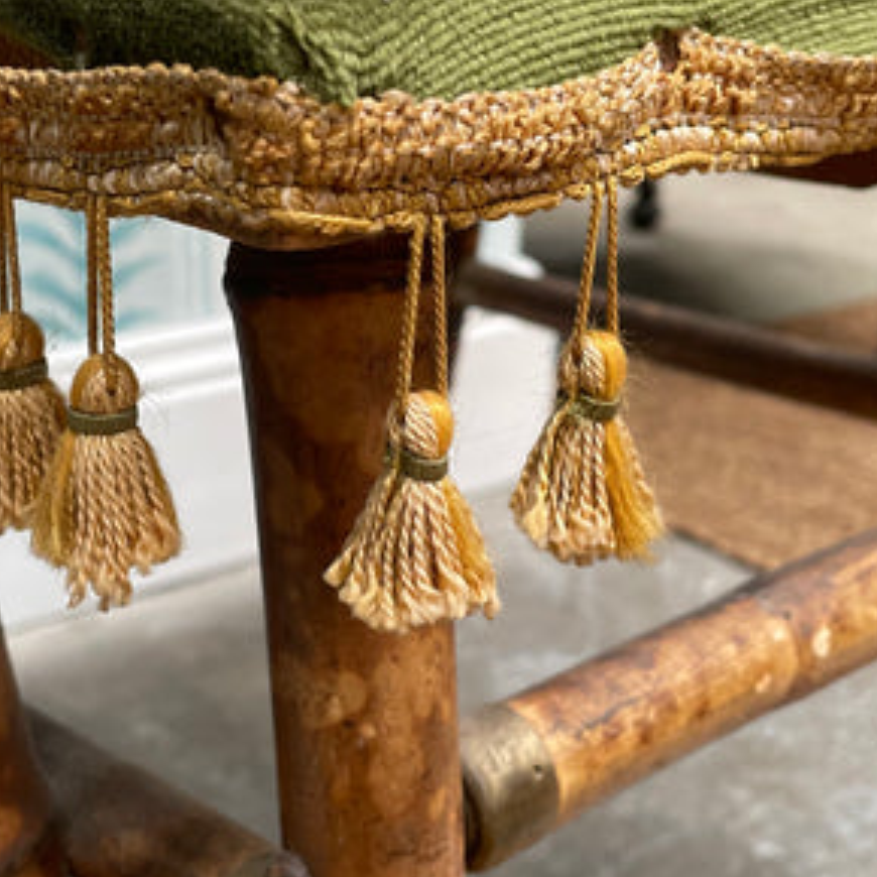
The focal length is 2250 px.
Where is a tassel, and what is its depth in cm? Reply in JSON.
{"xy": [415, 500], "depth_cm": 39.3}
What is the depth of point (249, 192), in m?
0.36
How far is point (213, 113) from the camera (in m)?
0.37
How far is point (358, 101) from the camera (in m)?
0.36
